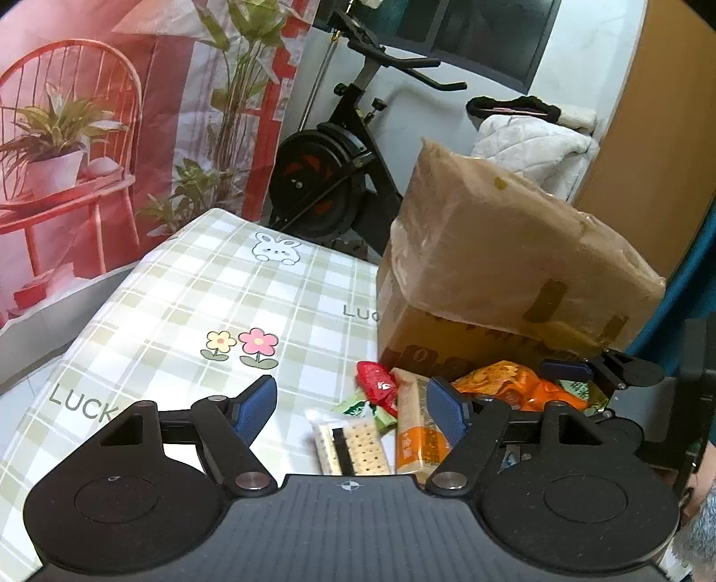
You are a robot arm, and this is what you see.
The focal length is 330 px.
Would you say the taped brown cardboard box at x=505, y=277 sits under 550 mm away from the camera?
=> Yes
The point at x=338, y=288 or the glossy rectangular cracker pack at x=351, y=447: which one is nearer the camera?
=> glossy rectangular cracker pack at x=351, y=447
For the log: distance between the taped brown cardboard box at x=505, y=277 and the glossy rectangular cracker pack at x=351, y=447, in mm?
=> 192
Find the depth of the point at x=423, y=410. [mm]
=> 291
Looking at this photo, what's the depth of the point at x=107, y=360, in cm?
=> 25.1
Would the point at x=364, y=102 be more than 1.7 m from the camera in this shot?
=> No
